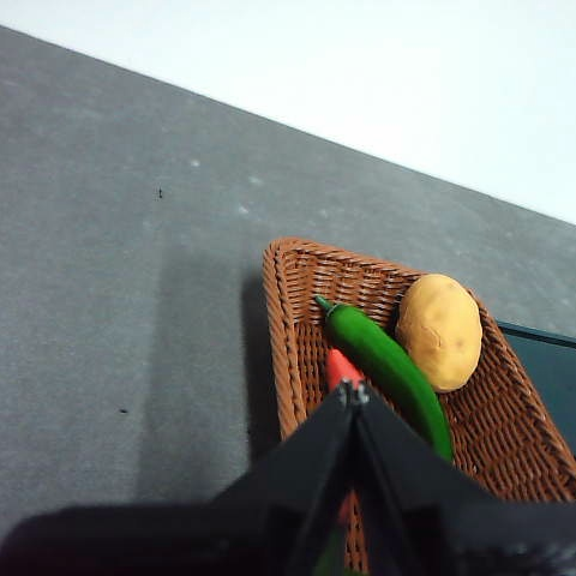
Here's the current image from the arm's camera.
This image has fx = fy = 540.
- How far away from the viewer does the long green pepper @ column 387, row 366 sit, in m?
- 0.381 m
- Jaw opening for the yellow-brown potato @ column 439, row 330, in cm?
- 6.6 cm
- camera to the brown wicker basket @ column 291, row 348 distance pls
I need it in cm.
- 30.5 cm
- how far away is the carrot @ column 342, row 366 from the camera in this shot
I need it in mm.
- 360 mm
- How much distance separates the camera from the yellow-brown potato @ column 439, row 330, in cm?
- 38.7 cm
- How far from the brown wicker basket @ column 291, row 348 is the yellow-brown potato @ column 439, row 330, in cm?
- 12.6 cm
